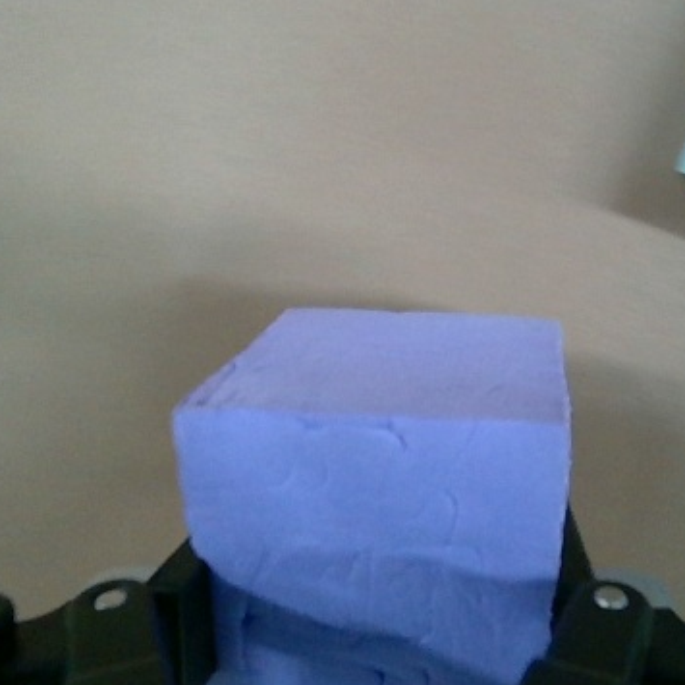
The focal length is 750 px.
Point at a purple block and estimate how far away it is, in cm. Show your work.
Position in the image: (373, 462)
Endpoints: (188, 514), (564, 514)
Size in pixels = 564 − 188 = 376 px
Physical size ≈ 5.9 cm
Depth = focal length × physical size / size in pixels = 750 × 5.9 / 376 = 11.8 cm
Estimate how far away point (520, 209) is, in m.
0.223
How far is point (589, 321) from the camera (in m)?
0.227
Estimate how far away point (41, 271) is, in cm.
23.7
